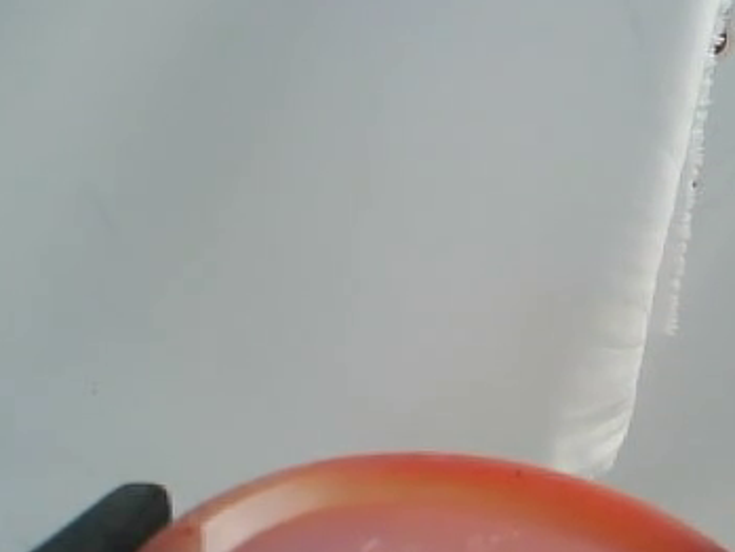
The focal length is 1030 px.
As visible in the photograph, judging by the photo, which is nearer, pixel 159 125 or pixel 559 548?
pixel 559 548

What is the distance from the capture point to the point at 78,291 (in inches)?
16.57

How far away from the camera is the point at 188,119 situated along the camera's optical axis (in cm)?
40.5

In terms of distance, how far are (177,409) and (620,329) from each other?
0.193m

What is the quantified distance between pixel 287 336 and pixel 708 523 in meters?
0.353

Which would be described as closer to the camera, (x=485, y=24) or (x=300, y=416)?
(x=485, y=24)

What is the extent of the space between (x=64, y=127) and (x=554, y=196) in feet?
0.617

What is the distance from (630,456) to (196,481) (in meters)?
0.270

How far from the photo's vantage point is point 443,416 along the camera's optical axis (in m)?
0.463

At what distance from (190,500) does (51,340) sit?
0.340 feet

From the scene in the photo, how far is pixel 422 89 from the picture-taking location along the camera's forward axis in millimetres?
411

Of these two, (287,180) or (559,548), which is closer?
(559,548)

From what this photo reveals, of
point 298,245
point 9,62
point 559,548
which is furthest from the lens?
point 298,245

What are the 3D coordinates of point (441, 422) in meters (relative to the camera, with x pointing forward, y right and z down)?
(0.465, 0.033, 0.066)

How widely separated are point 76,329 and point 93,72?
0.341 feet

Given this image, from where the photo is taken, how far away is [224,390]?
46.1 centimetres

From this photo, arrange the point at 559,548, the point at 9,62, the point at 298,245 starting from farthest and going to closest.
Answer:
the point at 298,245 > the point at 9,62 > the point at 559,548

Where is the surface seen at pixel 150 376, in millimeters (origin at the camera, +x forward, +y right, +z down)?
(447, -91, 43)

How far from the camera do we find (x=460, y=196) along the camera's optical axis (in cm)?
42.3

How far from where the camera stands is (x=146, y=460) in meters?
0.463

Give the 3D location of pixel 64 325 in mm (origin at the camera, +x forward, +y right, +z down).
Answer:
(425, -120, 20)

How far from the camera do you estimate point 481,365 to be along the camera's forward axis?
44.3 centimetres

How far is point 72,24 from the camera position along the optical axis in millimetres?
379
